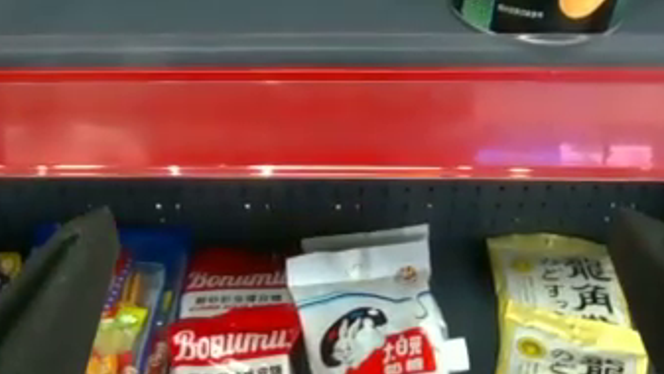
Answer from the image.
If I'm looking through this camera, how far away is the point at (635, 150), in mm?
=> It's about 244 mm away.
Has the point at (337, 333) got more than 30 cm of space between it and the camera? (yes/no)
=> Yes.
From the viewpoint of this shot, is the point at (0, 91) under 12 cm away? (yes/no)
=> No.
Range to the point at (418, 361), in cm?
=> 56.8 cm or so.
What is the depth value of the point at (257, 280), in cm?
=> Approximately 65.1 cm.
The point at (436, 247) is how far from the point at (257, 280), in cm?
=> 20.2 cm
